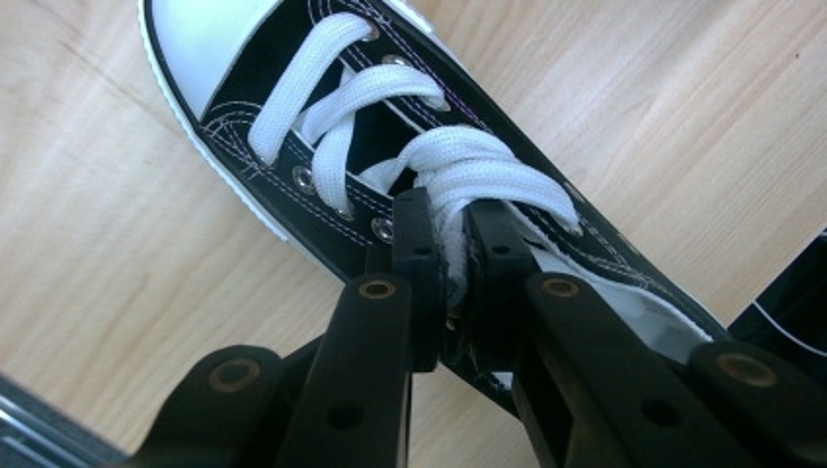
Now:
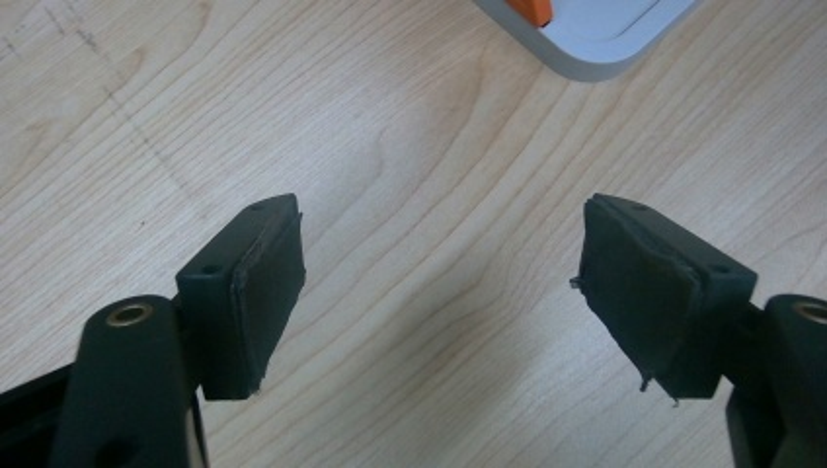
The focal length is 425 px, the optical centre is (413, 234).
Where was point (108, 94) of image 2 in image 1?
[69, 49]
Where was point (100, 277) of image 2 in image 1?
[132, 208]
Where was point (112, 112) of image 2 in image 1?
[81, 67]
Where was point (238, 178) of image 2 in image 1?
hidden
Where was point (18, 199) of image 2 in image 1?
[35, 157]
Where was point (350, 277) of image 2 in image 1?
hidden
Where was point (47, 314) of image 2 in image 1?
[104, 240]
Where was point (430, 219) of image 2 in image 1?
hidden
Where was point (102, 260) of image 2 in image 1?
[128, 195]
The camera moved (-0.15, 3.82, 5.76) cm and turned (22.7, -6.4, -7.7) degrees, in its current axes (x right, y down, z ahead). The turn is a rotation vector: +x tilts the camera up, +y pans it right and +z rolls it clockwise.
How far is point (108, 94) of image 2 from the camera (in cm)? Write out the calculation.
Match in image 1: (69, 49)
Lens distortion: small
Corrected for the turn = (69, 49) rotated by (-22.7, 6.4, 7.7) degrees = (181, 200)
Parallax in y = 200 − 94 = 106 px
Pixels from centre = 200 − 234 = -34 px
Depth = (focal length × move down − pixels from centre × move ahead) ÷ parallax = (425 × 3.82 − (-34) × 5.76) ÷ 106 = (1623.5 − (-195.84)) ÷ 106 = 1819.34 ÷ 106 = 17.2 cm
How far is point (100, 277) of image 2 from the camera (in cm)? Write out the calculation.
Match in image 1: (132, 208)
Lens distortion: small
Corrected for the turn = (132, 208) rotated by (-22.7, 6.4, 7.7) degrees = (182, 343)
Parallax in x = 182 − 100 = 82 px
Pixels from centre = 182 − 413 = -231 px
Depth = (focal length × move right − pixels from centre × move ahead) ÷ parallax = (425 × (-0.15) − (-231) × 5.76) ÷ 82 = (-63.75 − (-1330.56)) ÷ 82 = 1266.81 ÷ 82 = 15.4 cm
